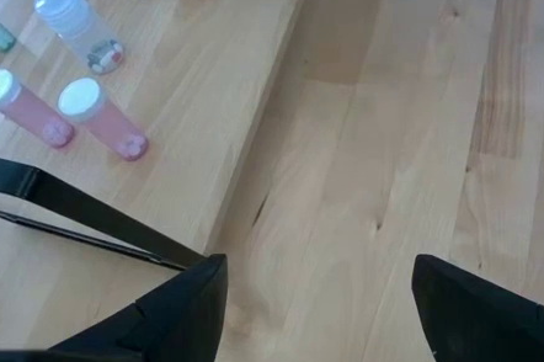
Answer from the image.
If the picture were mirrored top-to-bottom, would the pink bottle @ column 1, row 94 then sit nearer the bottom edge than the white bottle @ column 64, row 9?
no
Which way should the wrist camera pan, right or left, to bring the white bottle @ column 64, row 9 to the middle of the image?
left
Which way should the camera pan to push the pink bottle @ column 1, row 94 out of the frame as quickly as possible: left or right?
right
